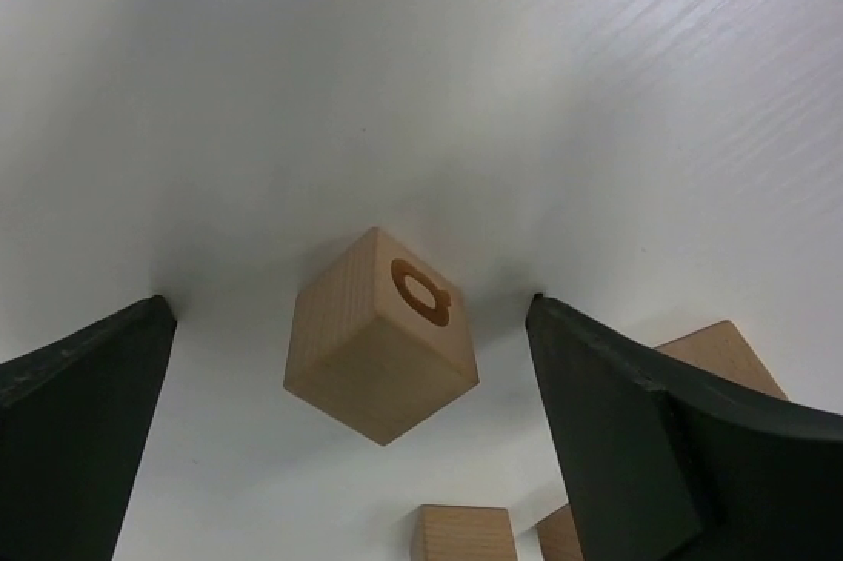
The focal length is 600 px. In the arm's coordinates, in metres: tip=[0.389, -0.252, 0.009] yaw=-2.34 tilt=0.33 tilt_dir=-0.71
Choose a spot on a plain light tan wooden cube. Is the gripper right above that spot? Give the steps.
Plain light tan wooden cube: pixel (379, 346)
Spot straight below the gripper: (346, 310)
Gap right in the image ~ 0.008 m
Gap up in the image ~ 0.015 m, after correcting for the viewing angle (in raw pixels, the point is below the landing spot)
Image right, in the arm's axes = (cos(yaw), sin(yaw)) = (cos(-2.34), sin(-2.34)) = (-0.696, -0.718)
Image up, in the arm's axes = (-sin(yaw), cos(yaw)) = (0.718, -0.696)
Move = gap right * image right + gap up * image up = 0.008 * (-0.696, -0.718) + 0.015 * (0.718, -0.696) = (0.005, -0.016) m
Target = tip + move = (0.389, -0.252) + (0.005, -0.016) = (0.394, -0.268) m
Length of the move = sqrt(0.005**2 + (-0.016)**2) = 0.017 m
Lined up (within 0.02 m)? 0.017 < 0.02, so yes
